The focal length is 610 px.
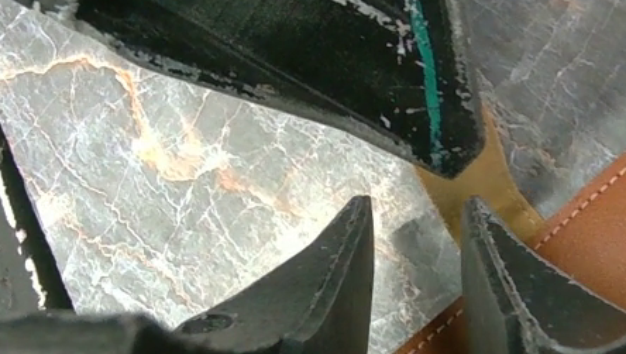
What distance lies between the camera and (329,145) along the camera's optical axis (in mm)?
179

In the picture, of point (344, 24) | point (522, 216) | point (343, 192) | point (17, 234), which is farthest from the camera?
point (17, 234)

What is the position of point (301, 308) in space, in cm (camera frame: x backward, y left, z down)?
(-8.4, 0.1, 1.7)

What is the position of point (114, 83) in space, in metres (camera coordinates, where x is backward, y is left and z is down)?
(-0.215, 0.064, -0.031)

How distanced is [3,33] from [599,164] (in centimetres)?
21.3

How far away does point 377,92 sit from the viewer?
0.114m

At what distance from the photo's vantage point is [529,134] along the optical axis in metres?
0.155

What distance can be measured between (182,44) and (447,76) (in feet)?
0.153

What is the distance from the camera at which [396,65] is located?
110mm

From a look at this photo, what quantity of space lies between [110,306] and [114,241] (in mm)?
19

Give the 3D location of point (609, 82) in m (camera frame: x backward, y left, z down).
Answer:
(-0.148, -0.078, -0.025)

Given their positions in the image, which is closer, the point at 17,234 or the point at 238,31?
the point at 238,31

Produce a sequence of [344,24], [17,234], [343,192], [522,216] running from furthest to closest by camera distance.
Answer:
[17,234]
[343,192]
[522,216]
[344,24]

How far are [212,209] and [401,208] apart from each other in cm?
5.9

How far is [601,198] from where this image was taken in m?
0.132

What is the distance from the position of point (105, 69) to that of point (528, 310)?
0.179m

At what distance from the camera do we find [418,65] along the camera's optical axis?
11.0 centimetres

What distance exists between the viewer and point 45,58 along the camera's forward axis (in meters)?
0.230

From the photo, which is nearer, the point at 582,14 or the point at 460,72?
the point at 460,72

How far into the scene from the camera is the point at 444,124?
11.8 cm

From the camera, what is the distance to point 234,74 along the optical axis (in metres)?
0.108

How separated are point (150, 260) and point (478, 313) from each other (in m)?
0.122

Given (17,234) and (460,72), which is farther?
(17,234)
